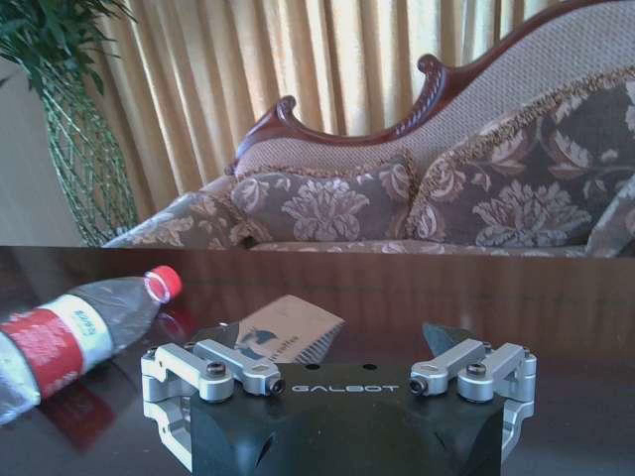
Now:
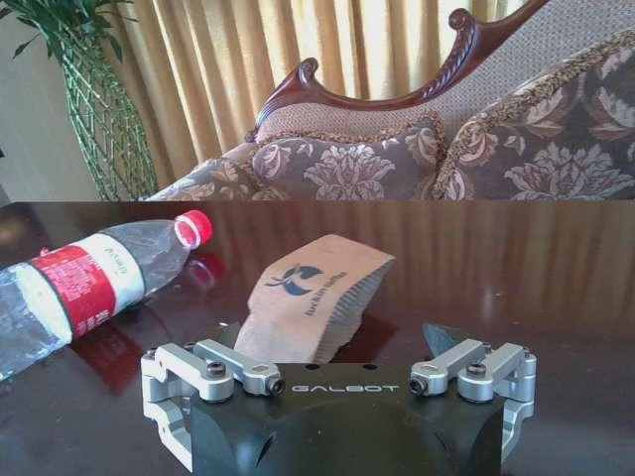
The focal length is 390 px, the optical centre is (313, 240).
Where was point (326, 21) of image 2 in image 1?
[304, 60]
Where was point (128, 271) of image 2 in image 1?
[96, 331]
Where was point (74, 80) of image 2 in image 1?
[55, 114]
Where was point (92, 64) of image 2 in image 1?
[73, 99]
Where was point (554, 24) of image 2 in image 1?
[513, 71]
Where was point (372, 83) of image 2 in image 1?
[348, 120]
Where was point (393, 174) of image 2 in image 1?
[368, 208]
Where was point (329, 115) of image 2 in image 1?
[307, 150]
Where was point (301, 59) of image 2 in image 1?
[280, 95]
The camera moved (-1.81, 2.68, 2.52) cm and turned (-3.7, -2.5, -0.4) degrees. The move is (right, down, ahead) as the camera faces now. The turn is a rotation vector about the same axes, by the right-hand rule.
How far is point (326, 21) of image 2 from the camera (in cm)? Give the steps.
Match in image 1: (304, 60)
Lens distortion: small
Without the rotation = (304, 60) rotated by (3.7, 2.5, 0.4) degrees = (322, 28)
Disparity in y = 28 - 21 = 7 px, too small to triangulate
Depth: about 192.2 cm
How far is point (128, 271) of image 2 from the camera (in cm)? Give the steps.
Match in image 1: (96, 331)
Lens distortion: small
Without the rotation = (96, 331) rotated by (3.7, 2.5, 0.4) degrees = (120, 302)
Disparity in y = 302 - 271 = 31 px
Pixels from centre = 302 - 240 = 62 px
Depth = (focal length * move down - pixels from centre * move ahead) / disparity = (390 * 2.68 - 62 * 2.52) / 31 = (1045.2 - 156.24) / 31 = 888.96 / 31 = 28.7 cm
